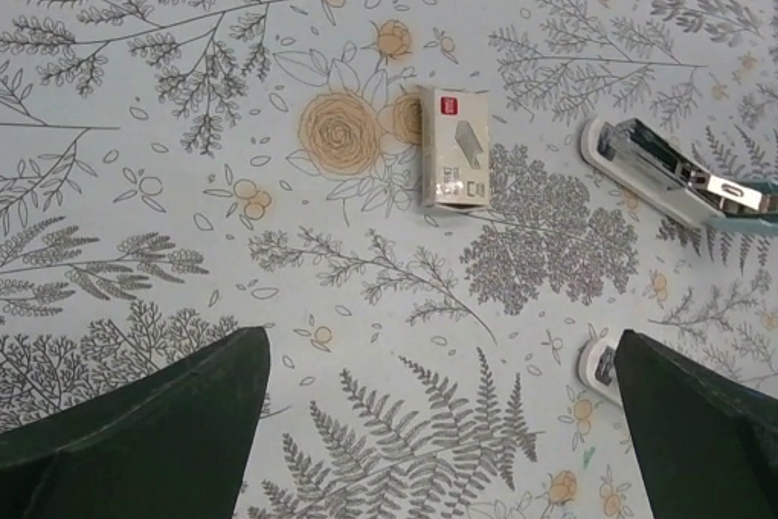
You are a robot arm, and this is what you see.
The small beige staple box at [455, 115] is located 16.4 cm from the end effector's fingertips.
